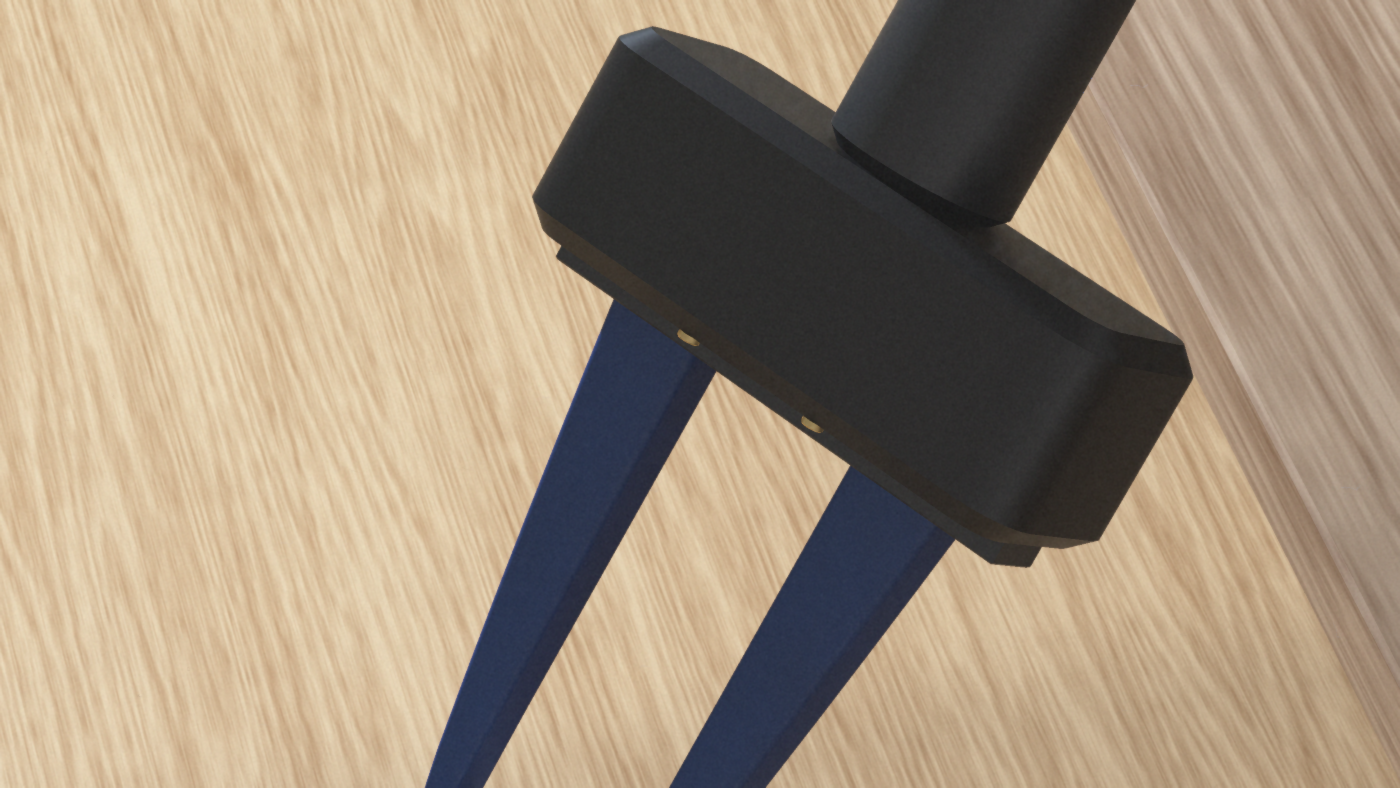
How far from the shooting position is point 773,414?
236.8 centimetres

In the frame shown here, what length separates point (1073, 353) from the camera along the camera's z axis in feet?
2.823

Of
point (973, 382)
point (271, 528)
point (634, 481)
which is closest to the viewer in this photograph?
point (973, 382)

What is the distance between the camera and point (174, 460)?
7.560 ft

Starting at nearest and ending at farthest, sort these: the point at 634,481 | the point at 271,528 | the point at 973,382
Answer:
the point at 973,382 → the point at 634,481 → the point at 271,528

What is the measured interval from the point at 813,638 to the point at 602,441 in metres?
0.065

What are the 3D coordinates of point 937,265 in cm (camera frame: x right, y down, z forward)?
(4.6, -2.5, 87.4)

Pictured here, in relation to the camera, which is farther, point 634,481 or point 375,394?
point 375,394

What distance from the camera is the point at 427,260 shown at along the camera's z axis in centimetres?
242.8

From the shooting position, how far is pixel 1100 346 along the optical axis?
2.829 ft

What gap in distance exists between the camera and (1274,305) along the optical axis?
1.439 m

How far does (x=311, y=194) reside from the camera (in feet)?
8.059

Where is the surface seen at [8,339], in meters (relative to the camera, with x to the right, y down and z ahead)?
(-0.361, -0.028, 2.355)

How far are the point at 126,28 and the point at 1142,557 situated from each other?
661mm

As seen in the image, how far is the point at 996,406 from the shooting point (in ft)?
2.840

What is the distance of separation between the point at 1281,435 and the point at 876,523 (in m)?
0.518

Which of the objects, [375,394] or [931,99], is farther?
[375,394]

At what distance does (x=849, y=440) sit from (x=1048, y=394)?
0.045 m

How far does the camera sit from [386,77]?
253.1 cm

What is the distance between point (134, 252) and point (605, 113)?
1522 millimetres

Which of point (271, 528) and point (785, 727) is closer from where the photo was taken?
point (785, 727)

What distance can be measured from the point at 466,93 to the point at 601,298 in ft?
0.584

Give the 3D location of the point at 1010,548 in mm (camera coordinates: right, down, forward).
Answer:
(61, 30, 887)
